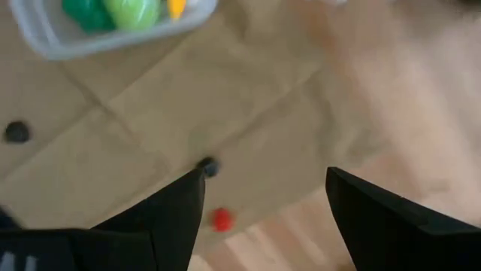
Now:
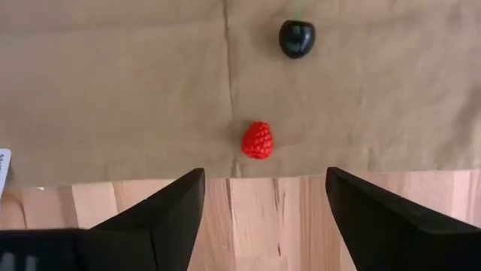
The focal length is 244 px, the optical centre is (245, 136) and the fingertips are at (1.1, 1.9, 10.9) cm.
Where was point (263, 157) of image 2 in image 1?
[230, 228]
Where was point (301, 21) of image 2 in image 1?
[203, 159]
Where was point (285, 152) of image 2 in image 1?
[241, 216]
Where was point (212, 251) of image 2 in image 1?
out of view
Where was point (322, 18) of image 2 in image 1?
[211, 150]
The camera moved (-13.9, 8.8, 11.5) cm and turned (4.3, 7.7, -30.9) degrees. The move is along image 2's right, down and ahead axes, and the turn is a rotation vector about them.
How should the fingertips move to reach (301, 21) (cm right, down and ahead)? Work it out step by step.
Match in image 1: (203, 159)
Lens distortion: small
Without the rotation = (203, 159) rotated by (-4.3, -7.7, 30.9) degrees = (158, 143)
Parallax in x = 158 - 301 = -143 px
Pixels from centre = 158 - 245 = -87 px
Depth = (focal length * move right - pixels from centre * move ahead) / parallax = (244 * (-13.9) - (-87) * 11.5) / (-143) = (-3391.6 - (-1000.5)) / (-143) = -2391.1 / (-143) = 16.7 cm
Right of the camera = (x - centre x) * depth / focal length = (301 - 245) * 16.7 / 244 = 3.8 cm
Down from the camera = (y - centre y) * depth / focal length = (21 - 136) * 16.7 / 244 = -7.9 cm
Offset = (right, down, depth) - fingertips = (3.8, -7.9, 16.7) - (1.1, 1.9, 10.9) = (2.7, -9.8, 5.8) cm
Between the fingers? no
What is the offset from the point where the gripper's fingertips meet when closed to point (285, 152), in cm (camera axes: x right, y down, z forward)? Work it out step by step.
Match in image 1: (241, 216)
Lens distortion: small
Without the rotation = (241, 216) rotated by (-4.3, -7.7, 30.9) degrees = (161, 215)
Parallax in x = 161 - 285 = -124 px
Pixels from centre = 161 - 245 = -84 px
Depth = (focal length * move right - pixels from centre * move ahead) / parallax = (244 * (-13.9) - (-84) * 11.5) / (-124) = (-3391.6 - (-966)) / (-124) = -2425.6 / (-124) = 19.6 cm
Right of the camera = (x - centre x) * depth / focal length = (285 - 245) * 19.6 / 244 = 3.2 cm
Down from the camera = (y - centre y) * depth / focal length = (152 - 136) * 19.6 / 244 = 1.3 cm
Offset = (right, down, depth) - fingertips = (3.2, 1.3, 19.6) - (1.1, 1.9, 10.9) = (2.1, -0.6, 8.7) cm
Between the fingers? no
